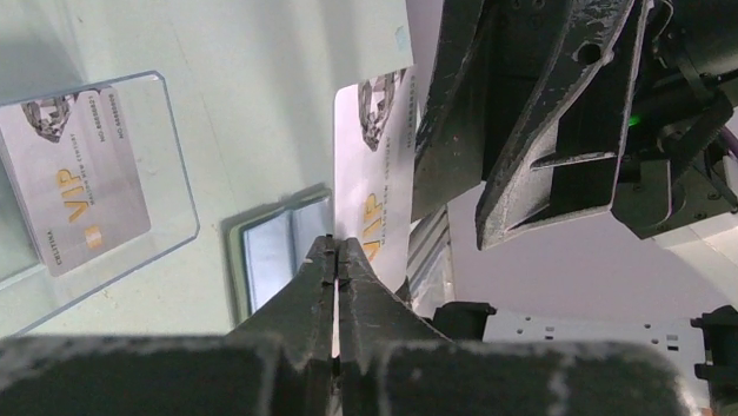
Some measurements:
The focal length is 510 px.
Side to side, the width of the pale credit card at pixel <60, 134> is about six centimetres.
